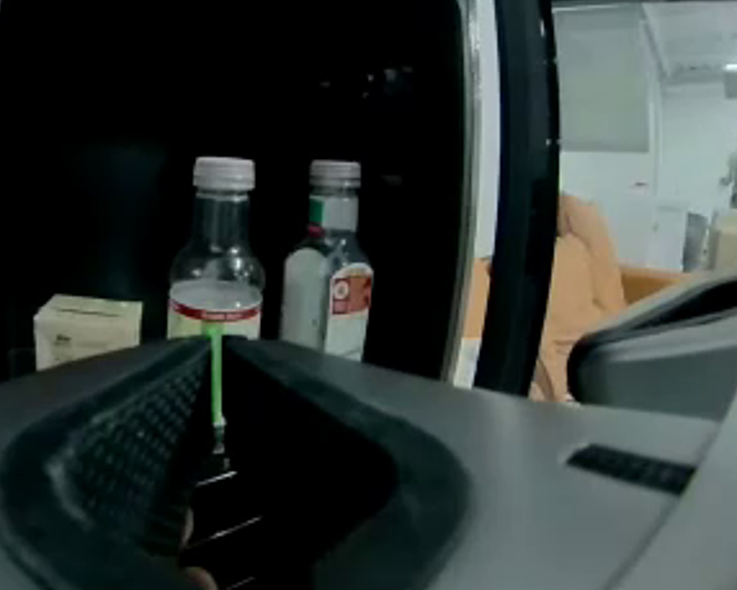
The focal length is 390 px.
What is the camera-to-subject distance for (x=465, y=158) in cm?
30.7

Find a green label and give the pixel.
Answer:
(217, 377)

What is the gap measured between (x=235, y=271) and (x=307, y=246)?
86 millimetres

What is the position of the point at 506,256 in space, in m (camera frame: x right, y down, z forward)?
(0.098, -0.024, 0.295)

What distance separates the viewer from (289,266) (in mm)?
331

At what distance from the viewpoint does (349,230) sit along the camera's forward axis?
31.4 cm

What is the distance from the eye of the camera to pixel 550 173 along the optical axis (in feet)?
0.926

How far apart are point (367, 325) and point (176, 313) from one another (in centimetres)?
17.8

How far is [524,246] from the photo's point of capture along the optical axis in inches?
11.35

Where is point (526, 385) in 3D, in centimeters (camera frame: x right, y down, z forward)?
(12.3, 7.3, 33.1)

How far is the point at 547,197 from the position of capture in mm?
285

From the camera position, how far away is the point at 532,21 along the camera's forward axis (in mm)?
248

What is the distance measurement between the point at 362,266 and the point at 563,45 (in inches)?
8.96

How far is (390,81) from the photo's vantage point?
11.48 inches

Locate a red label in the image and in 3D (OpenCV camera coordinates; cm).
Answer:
(349, 297), at (-1.4, 0.2, 30.8)

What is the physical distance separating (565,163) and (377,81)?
0.158 meters

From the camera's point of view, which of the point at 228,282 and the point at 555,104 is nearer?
the point at 228,282
